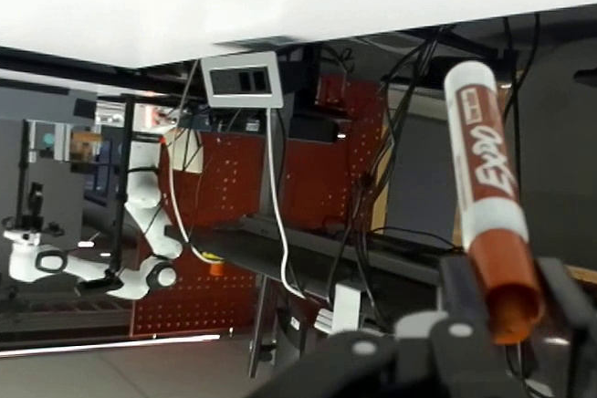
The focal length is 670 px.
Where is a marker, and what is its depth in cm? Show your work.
Position in the image: (493, 220)
Edges: (459, 209), (516, 196)
Size in pixels = √((516 - 459)² + (209 - 196)²) = 58 px
Actual size ≈ 1.6 cm
Depth = focal length · actual size / size in pixels = 670 · 1.6 / 58 = 18.5 cm
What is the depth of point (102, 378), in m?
5.177
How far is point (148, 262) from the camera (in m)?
2.671
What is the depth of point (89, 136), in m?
3.315
